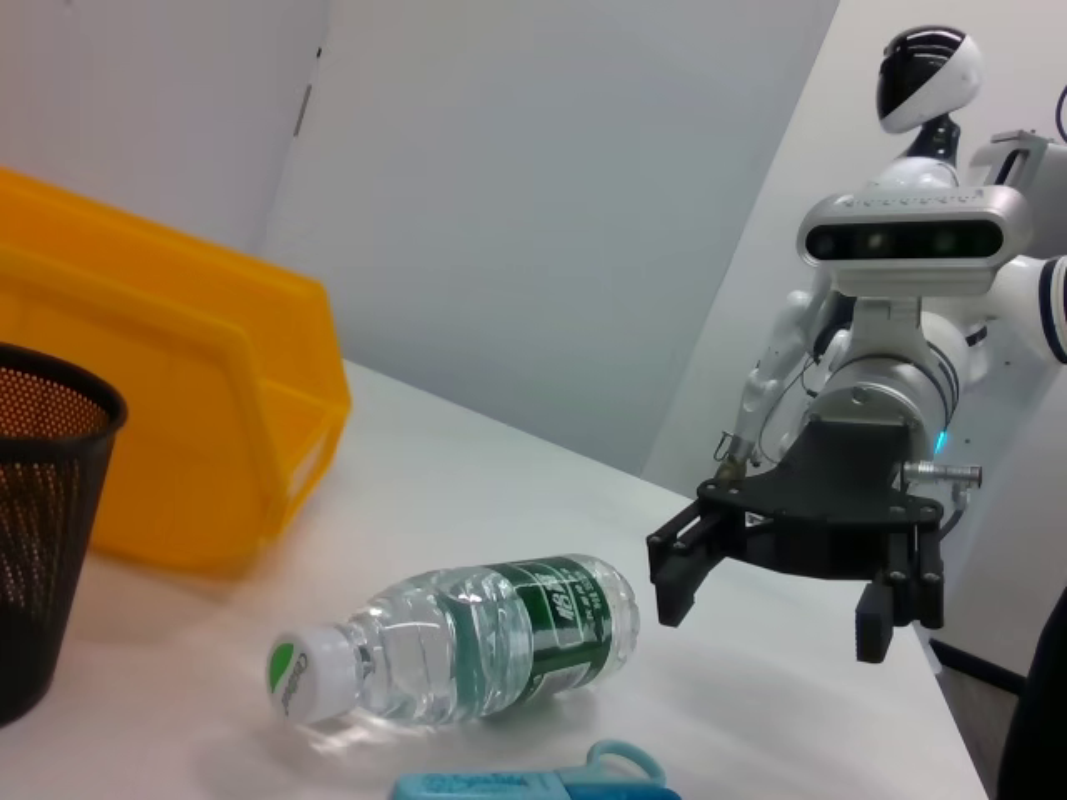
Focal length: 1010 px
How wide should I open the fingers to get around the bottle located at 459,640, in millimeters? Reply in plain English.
The real width of the bottle located at 459,640 is roughly 59mm.

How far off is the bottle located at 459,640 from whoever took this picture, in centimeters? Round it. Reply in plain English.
Measured from the camera, the bottle located at 459,640 is 39cm away.

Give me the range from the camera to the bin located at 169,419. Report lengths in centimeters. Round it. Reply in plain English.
From the lens, the bin located at 169,419 is about 42cm away.

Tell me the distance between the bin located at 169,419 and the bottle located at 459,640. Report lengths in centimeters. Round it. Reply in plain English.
In the real scene, the bin located at 169,419 and the bottle located at 459,640 are separated by 15cm, point to point.

